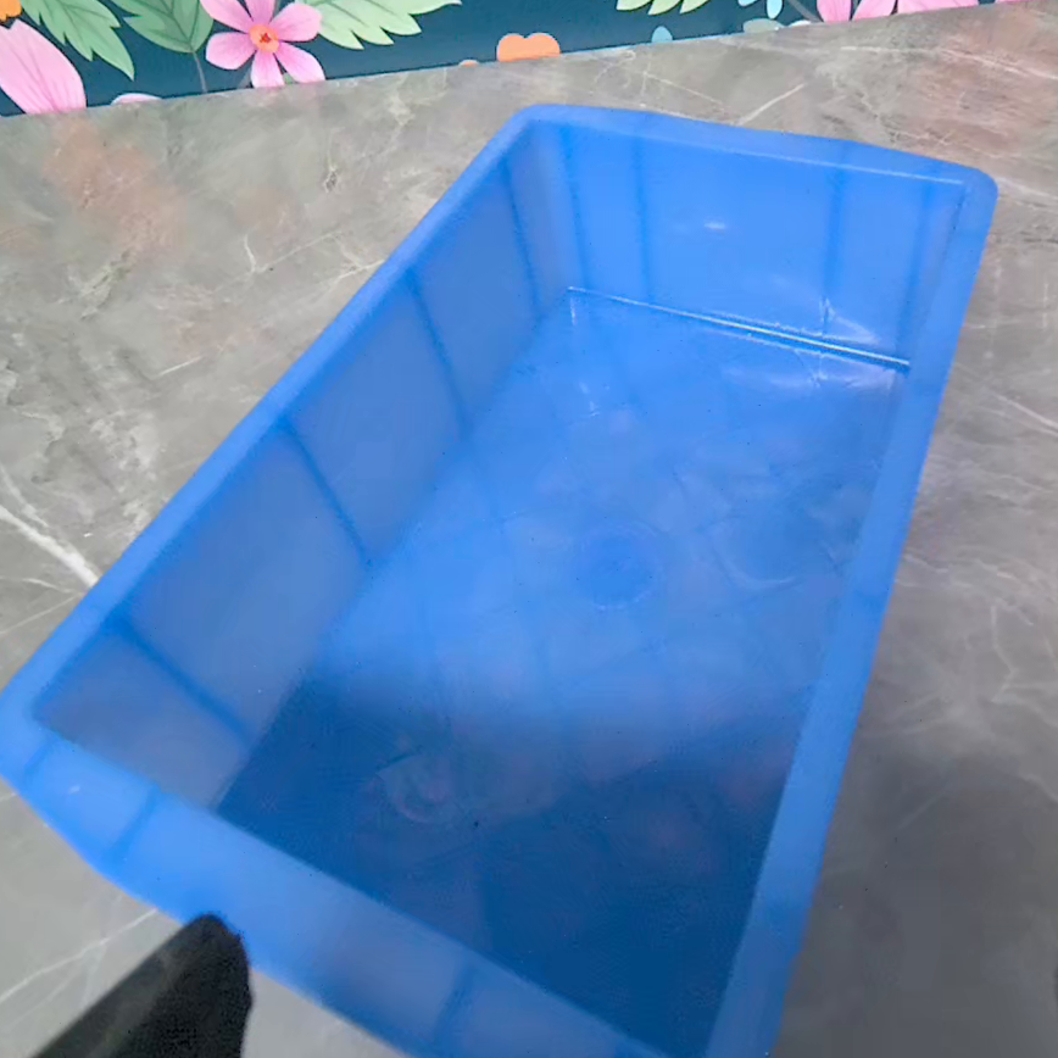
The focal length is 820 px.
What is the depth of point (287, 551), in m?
0.18
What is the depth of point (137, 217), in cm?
34.2
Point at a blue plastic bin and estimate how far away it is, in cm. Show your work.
Position in the image: (439, 711)
Edges: (344, 1015), (587, 109)
Size in the image = sqrt((587 - 344)^2 + (1015 - 109)^2) = 938 px
Actual size: about 20.3 cm
Distance from the camera = focal length * actual size / size in the image = 820 * 20.3 / 938 = 17.7 cm
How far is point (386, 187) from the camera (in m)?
0.34
